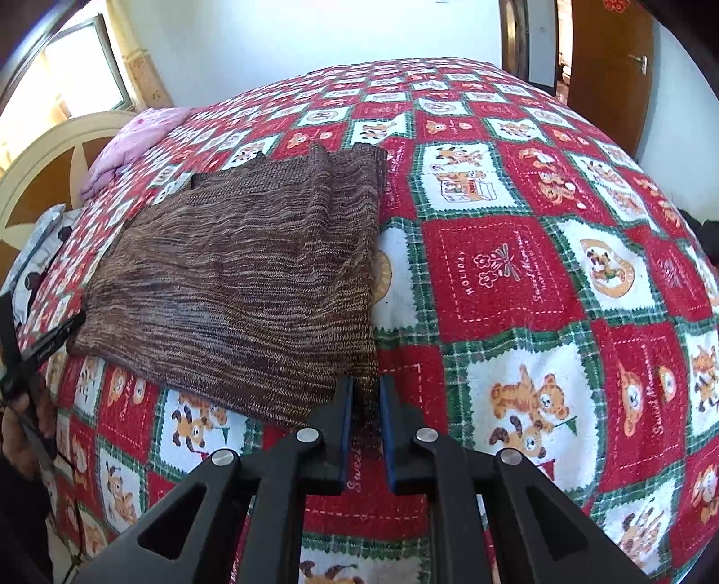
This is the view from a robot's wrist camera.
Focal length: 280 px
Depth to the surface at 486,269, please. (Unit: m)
Depth: 0.161 meters.

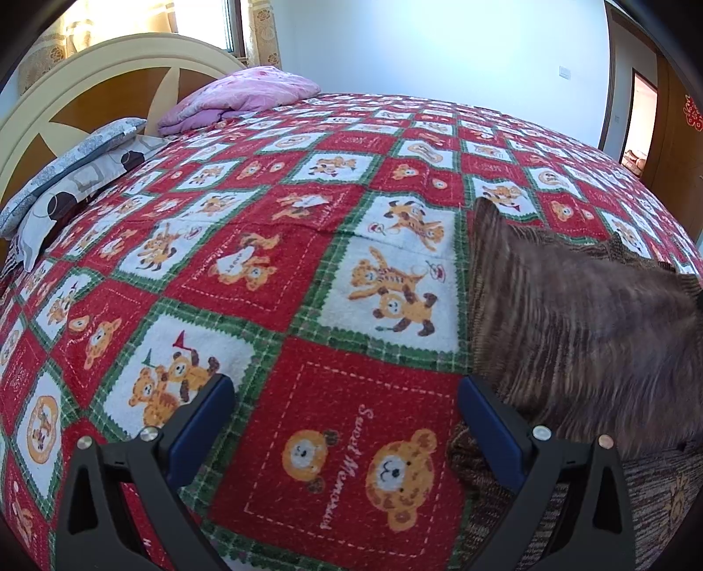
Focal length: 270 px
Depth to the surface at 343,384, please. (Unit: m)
Depth: 0.111 meters.

